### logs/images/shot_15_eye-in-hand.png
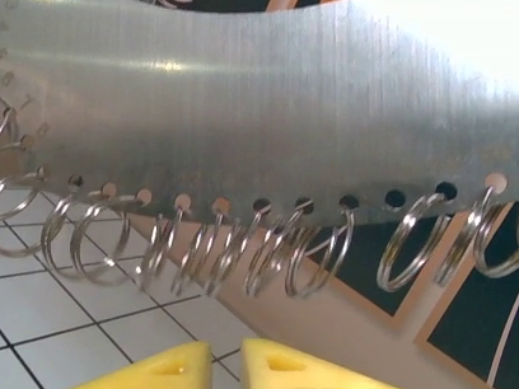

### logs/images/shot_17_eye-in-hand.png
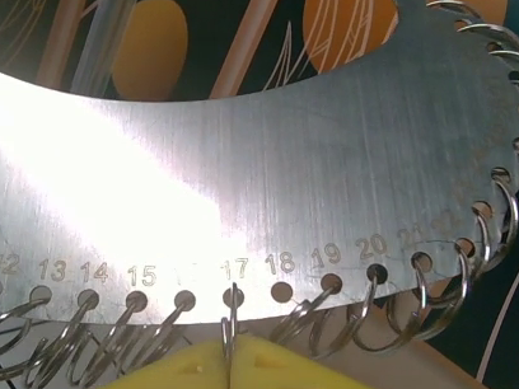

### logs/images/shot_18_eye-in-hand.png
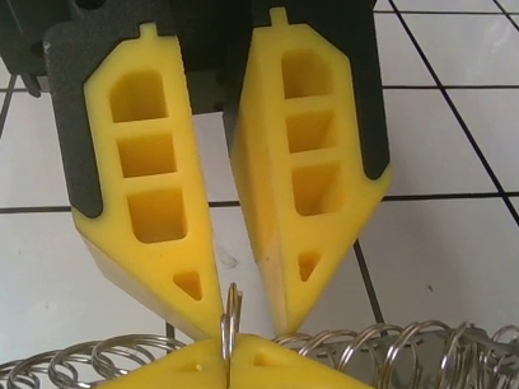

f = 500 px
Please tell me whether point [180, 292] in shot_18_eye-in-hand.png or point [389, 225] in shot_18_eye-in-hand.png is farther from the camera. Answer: point [389, 225] in shot_18_eye-in-hand.png
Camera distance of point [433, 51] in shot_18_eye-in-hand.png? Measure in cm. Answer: 40.2
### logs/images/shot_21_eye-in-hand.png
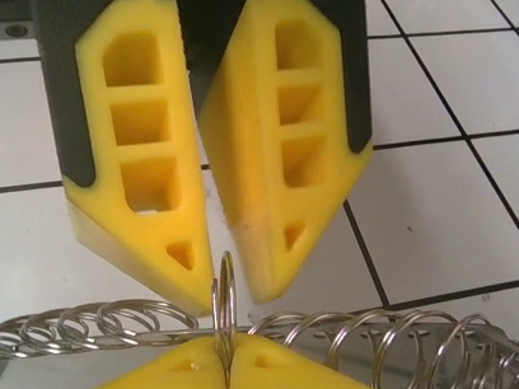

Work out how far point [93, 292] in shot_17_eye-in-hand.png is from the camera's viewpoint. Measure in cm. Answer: 9.3
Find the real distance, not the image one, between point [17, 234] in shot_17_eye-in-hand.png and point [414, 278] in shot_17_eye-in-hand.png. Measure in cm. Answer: 7.8
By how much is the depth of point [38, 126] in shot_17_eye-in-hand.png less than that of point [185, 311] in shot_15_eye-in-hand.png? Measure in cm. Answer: 52.5
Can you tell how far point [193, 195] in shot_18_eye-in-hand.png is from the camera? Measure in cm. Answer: 9.8
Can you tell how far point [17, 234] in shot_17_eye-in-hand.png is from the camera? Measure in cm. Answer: 9.5
